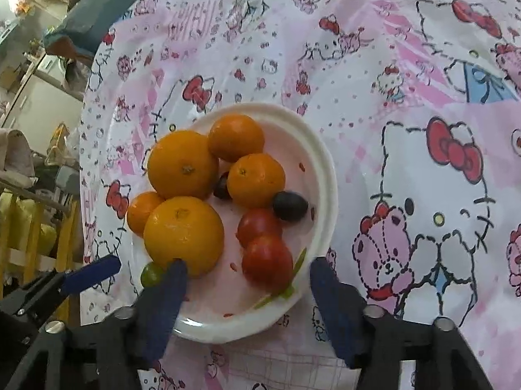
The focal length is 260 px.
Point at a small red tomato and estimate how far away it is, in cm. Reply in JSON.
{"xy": [257, 222], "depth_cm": 16.7}
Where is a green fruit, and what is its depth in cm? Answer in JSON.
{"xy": [151, 274], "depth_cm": 18.5}
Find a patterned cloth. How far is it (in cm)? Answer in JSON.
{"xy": [435, 52], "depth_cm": 13.7}
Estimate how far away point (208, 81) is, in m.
0.270
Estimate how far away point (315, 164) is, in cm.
16.4
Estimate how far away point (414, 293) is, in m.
0.114
